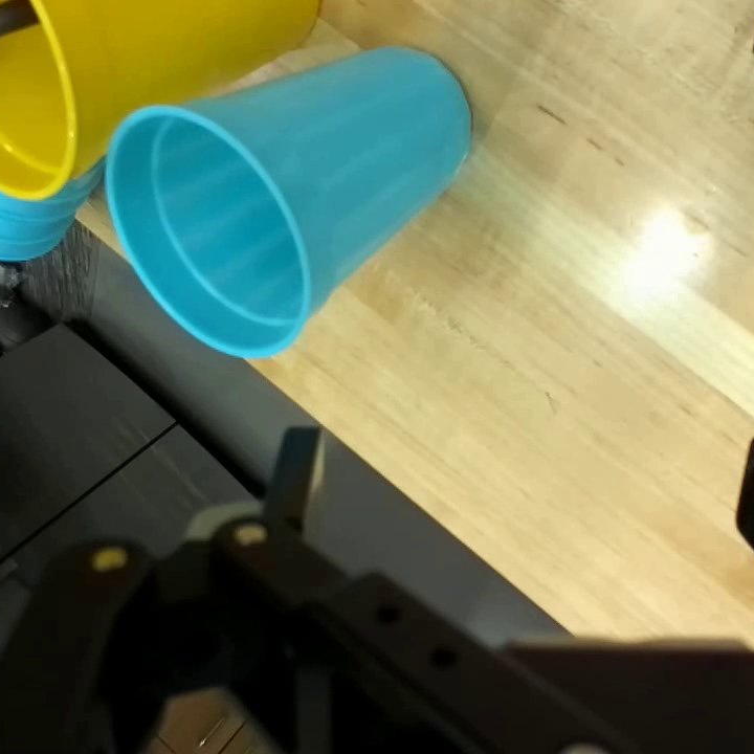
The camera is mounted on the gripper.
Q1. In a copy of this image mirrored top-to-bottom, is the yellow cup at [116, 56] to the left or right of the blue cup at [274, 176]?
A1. left

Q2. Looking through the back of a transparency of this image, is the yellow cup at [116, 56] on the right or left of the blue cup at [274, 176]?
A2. right

